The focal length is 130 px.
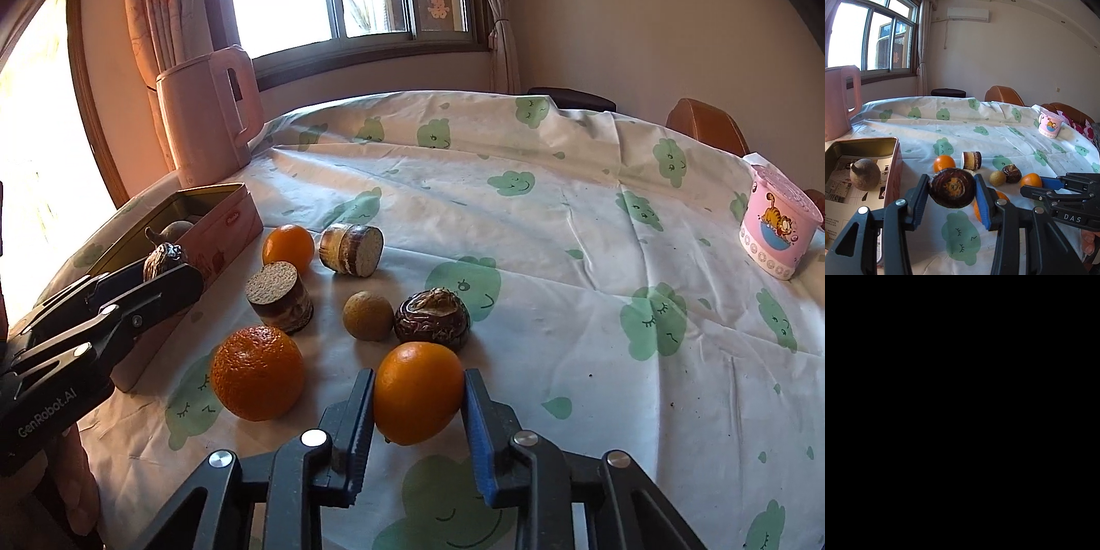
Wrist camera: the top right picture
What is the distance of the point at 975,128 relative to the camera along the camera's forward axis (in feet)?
1.28

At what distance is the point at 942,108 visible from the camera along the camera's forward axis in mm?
414

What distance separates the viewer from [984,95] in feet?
8.02

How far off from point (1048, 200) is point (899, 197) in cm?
19.2

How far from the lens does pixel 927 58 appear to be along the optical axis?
2.09m

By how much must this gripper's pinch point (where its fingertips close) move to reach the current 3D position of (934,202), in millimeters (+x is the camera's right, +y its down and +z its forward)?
(-25, 43, 26)

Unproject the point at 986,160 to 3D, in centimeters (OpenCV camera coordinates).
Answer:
(4.8, 4.5, 25.1)

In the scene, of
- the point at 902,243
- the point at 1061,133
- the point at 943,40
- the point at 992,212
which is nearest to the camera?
the point at 902,243

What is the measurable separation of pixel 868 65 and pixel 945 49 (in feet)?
5.08

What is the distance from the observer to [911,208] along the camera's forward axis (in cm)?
6.7

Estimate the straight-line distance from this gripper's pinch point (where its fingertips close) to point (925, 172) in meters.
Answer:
0.09

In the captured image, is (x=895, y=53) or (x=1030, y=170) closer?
(x=1030, y=170)

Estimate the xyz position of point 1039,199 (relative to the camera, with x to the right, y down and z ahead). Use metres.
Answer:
(0.101, 0.076, 0.129)

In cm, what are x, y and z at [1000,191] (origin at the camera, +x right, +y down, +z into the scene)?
(6.1, 8.3, 18.4)

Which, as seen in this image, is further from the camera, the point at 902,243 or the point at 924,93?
the point at 924,93

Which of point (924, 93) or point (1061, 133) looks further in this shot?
point (924, 93)

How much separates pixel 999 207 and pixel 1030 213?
23 mm

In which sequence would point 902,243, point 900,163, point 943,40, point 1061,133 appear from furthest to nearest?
point 943,40 → point 1061,133 → point 900,163 → point 902,243

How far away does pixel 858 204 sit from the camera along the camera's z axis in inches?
4.57

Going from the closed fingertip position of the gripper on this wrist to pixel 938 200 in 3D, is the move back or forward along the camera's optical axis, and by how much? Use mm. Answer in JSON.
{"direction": "back", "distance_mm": 31}

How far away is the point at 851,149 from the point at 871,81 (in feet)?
4.41

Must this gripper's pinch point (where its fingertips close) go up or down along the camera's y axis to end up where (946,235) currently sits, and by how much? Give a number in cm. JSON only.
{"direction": "down", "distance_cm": 6.7}

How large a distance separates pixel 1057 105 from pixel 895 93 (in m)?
2.95

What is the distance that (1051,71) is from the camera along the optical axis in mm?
2006

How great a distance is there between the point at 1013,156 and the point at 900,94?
1.92 meters

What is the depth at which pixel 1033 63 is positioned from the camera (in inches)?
78.80

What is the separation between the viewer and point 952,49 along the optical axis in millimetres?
2077
